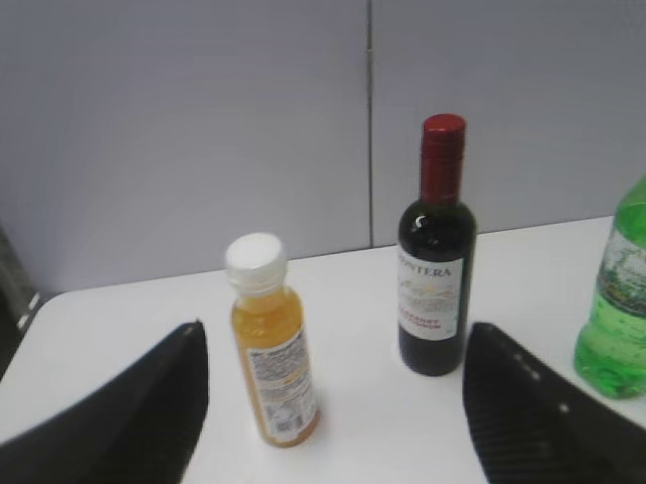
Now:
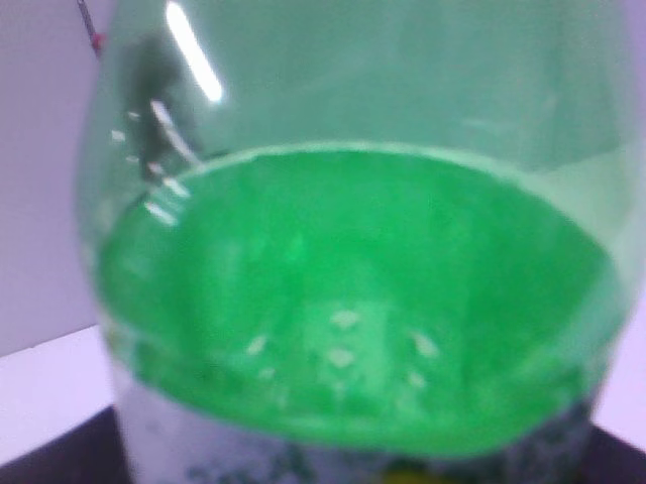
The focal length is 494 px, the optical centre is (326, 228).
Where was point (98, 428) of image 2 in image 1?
on the gripper
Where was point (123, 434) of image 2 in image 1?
on the gripper
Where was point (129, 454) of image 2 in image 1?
on the gripper
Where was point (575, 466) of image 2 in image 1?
on the gripper
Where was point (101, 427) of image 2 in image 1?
on the gripper
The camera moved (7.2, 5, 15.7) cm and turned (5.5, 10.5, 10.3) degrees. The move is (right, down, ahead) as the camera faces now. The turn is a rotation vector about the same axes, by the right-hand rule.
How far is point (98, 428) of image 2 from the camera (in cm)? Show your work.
In image 1: it moves with the camera, so can't triangulate
Depth by eye ~ 7.6 cm
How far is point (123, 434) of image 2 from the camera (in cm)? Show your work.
In image 1: it moves with the camera, so can't triangulate
Depth by eye ~ 7.5 cm
